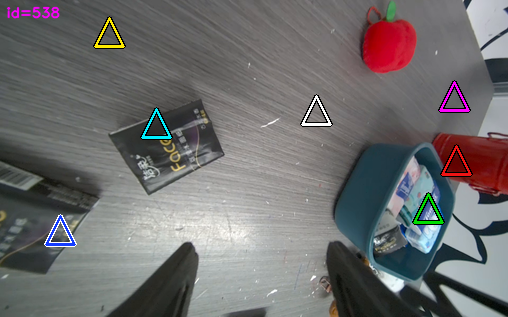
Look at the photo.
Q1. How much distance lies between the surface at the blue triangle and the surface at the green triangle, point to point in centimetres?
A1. 41.9 cm.

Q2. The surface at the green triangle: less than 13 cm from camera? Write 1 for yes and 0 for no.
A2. 0

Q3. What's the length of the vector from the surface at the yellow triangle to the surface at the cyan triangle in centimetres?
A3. 6.3 cm.

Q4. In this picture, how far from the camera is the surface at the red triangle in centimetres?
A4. 34.2 cm.

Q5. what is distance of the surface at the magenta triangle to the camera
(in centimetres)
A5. 38.6 cm.

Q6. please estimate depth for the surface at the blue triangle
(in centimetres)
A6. 10.7 cm.

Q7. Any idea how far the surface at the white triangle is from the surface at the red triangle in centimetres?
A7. 34.7 cm.

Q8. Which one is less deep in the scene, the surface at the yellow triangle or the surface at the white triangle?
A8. The surface at the yellow triangle.

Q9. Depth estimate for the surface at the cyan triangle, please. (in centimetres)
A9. 12.0 cm.

